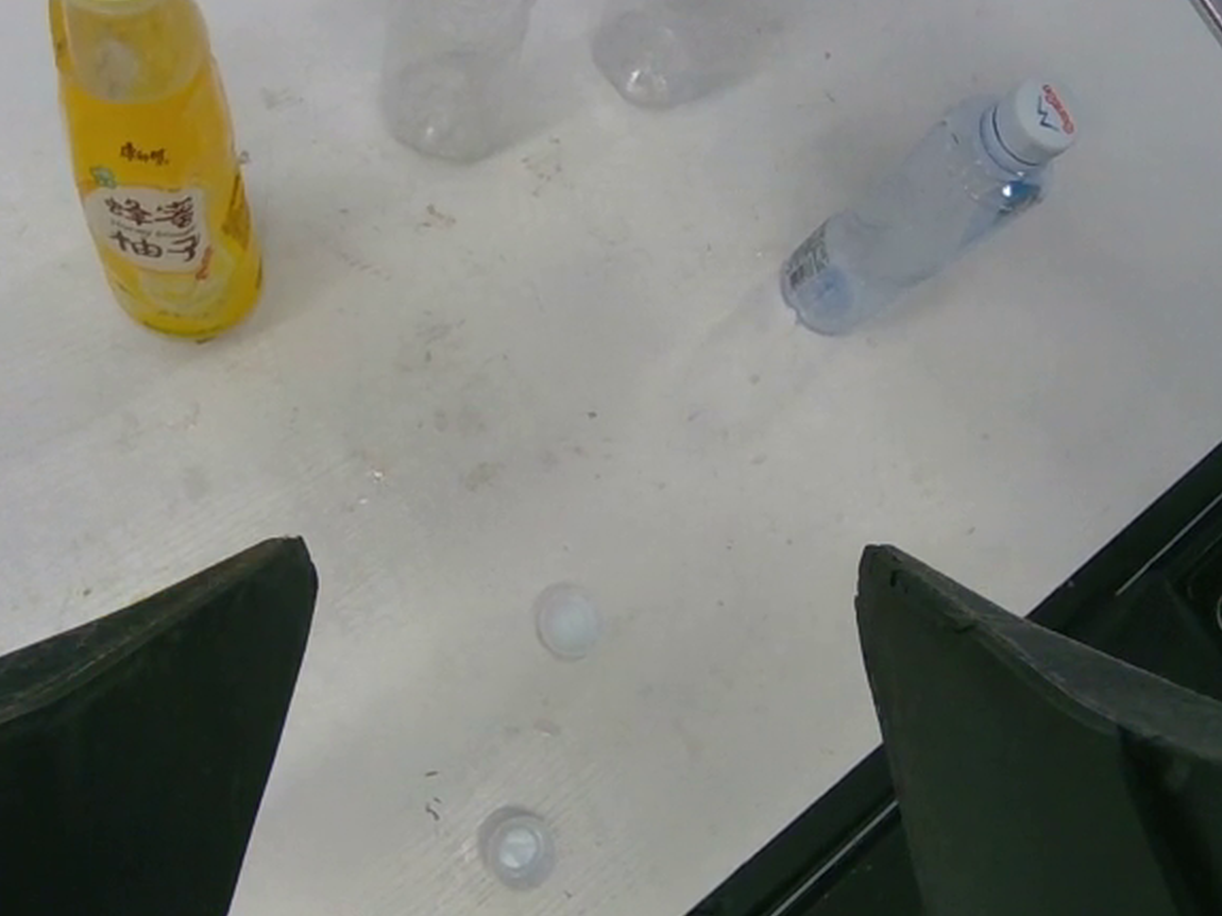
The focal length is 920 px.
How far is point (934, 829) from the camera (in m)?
0.11
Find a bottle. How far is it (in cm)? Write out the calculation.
Position in the image: (158, 177)
Opposite edges: (70, 148), (228, 114)
Span in the image = √((228 - 70)² + (148 - 114)²) = 162 px
Actual span ≈ 4.9 cm
Depth = focal length × actual span / span in the image = 920 × 4.9 / 162 = 27.8 cm
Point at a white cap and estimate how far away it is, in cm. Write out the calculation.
Position in the image: (1033, 115)
Opposite edges: (1013, 91), (1062, 152)
Span in the image = √((1062 - 1013)² + (152 - 91)²) = 78 px
Actual span ≈ 3.0 cm
Depth = focal length × actual span / span in the image = 920 × 3.0 / 78 = 35.4 cm
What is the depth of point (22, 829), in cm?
7.8
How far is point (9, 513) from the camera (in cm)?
38.7
